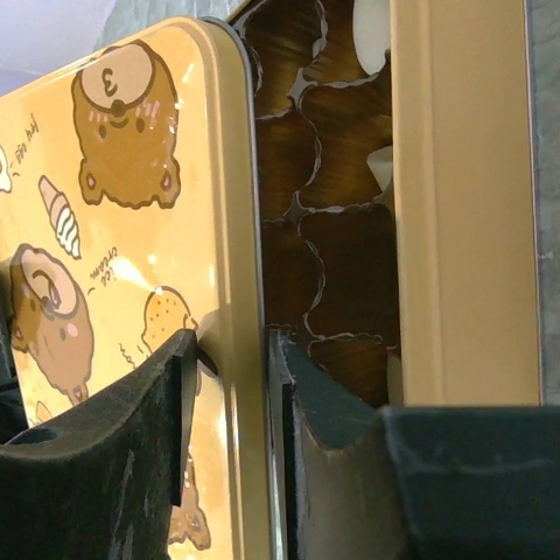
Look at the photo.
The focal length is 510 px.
lateral correction for the open tin near (460, 210)	Right
